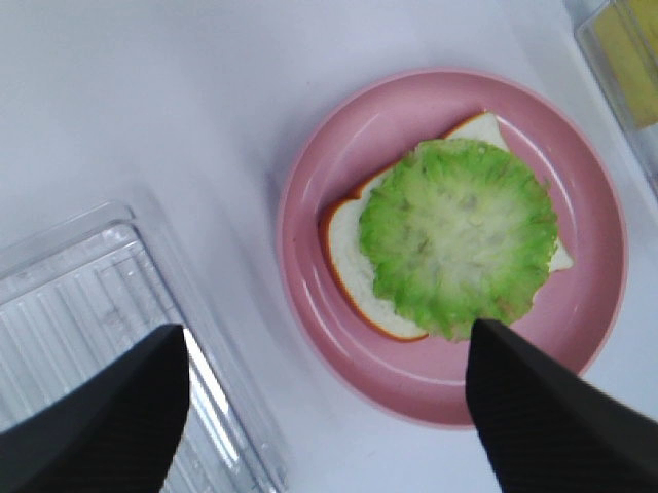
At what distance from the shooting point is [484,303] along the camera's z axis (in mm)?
295

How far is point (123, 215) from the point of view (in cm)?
29.4

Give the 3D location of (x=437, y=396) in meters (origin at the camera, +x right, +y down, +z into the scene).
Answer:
(0.066, 0.103, 0.303)

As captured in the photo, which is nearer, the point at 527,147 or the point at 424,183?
the point at 424,183

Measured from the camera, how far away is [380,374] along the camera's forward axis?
30.1 centimetres

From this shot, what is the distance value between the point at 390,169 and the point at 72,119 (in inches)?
7.26

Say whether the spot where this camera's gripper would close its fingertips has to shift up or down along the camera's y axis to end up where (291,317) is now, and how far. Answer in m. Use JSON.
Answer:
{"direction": "down", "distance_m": 0.025}

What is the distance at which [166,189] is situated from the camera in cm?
29.9

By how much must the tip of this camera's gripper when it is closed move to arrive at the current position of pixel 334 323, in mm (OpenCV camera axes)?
(5, 27, 178)

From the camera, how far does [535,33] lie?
34.2cm

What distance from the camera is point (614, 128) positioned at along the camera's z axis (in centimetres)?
34.6

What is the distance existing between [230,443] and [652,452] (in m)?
0.27

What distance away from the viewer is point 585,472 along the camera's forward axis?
2.85 inches

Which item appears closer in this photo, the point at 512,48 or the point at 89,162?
the point at 89,162

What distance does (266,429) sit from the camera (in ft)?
0.98

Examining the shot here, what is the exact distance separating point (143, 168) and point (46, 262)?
7.4 centimetres

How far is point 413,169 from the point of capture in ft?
0.95

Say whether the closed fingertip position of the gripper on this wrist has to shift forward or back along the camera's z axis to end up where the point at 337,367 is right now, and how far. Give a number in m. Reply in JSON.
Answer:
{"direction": "forward", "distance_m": 0.166}

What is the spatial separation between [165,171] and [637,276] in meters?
0.31

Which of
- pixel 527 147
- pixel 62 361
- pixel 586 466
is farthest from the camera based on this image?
pixel 527 147

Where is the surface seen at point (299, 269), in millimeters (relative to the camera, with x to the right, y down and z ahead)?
(-16, 27, 294)

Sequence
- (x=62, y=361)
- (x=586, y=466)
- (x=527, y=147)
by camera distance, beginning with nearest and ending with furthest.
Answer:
(x=586, y=466), (x=62, y=361), (x=527, y=147)

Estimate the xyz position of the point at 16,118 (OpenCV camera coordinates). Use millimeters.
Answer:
(-175, -59, 289)

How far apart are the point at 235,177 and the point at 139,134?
2.38 inches

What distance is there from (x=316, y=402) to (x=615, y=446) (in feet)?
0.82

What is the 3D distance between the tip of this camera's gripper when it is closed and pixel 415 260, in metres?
0.18
